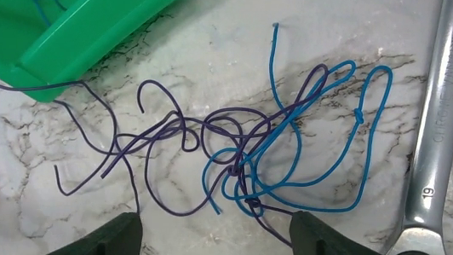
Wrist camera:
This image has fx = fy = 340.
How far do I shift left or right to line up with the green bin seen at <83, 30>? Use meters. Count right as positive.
-0.072
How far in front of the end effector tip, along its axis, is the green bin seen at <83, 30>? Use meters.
0.096
